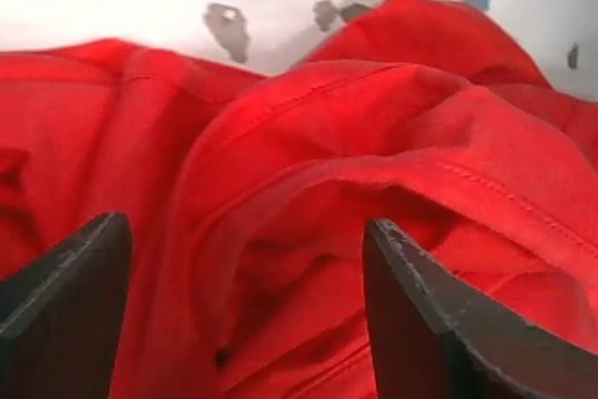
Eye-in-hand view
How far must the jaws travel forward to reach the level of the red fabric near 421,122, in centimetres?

3.4 cm

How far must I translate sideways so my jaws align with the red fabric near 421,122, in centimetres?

right: 4.3 cm

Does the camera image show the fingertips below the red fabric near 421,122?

yes

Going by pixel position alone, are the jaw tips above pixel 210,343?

yes

